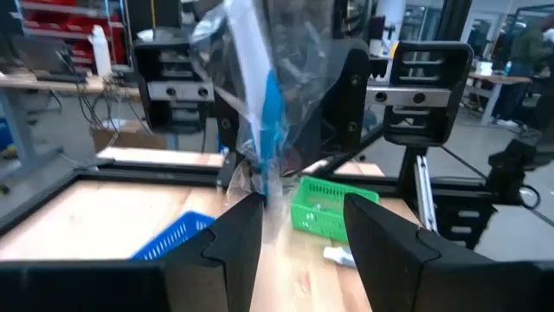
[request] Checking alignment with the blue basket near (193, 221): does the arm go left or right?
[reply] left
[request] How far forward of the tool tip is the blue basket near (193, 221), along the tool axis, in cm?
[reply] 27.6 cm
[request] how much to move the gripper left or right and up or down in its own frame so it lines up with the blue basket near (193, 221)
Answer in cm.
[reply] 14.4 cm left / 18.4 cm down
